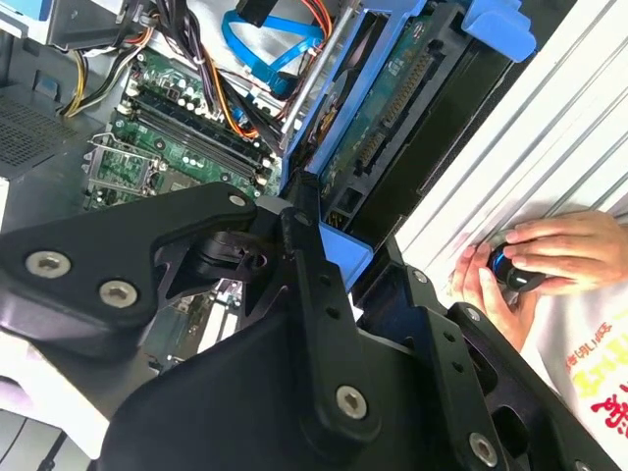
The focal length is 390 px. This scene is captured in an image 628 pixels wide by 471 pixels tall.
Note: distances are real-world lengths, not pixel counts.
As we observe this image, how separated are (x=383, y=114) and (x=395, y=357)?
0.229 ft

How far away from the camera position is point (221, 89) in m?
0.328

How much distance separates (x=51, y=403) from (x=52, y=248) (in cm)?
2.5

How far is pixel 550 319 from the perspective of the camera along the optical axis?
2.117ft

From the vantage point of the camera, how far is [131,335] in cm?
6.4

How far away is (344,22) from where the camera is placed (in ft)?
0.755

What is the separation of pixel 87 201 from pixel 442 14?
45.2cm

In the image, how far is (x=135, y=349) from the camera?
6.7cm

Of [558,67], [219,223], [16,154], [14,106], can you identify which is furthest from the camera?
[558,67]

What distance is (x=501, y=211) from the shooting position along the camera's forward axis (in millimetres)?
464

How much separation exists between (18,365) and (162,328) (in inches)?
15.65

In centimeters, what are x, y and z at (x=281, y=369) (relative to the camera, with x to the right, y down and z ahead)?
(-0.6, 2.5, 7.1)

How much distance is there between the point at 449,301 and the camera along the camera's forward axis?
20.52 inches

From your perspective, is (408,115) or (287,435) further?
(408,115)

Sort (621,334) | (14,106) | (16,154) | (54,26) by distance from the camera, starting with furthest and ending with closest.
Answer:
(621,334), (14,106), (16,154), (54,26)

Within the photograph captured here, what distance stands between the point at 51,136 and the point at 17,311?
35.4 cm

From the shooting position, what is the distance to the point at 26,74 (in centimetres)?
37.9

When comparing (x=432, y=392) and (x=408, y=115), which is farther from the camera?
(x=408, y=115)

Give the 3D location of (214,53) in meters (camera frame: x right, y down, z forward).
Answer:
(-0.095, -0.176, 0.378)

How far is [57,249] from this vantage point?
6.7cm

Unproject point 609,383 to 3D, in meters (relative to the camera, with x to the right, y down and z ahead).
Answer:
(0.432, 0.217, 0.558)

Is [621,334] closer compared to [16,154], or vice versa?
[16,154]

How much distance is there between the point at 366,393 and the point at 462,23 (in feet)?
0.309
